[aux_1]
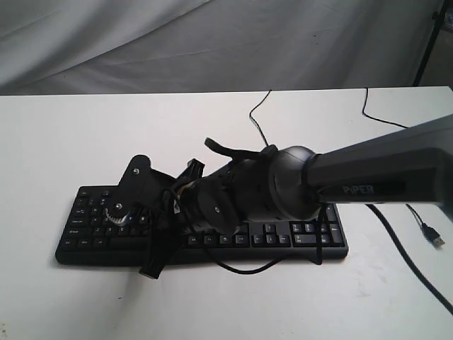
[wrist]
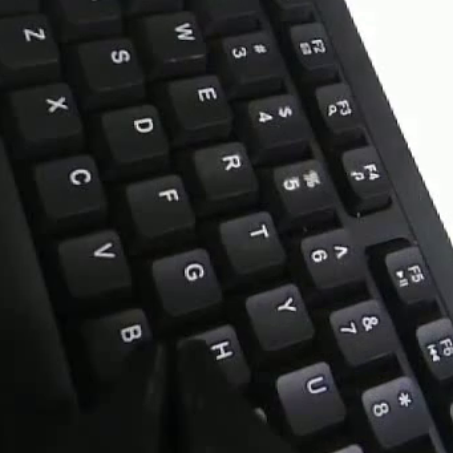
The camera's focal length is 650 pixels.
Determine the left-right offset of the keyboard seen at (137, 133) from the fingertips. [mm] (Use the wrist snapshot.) left by 7
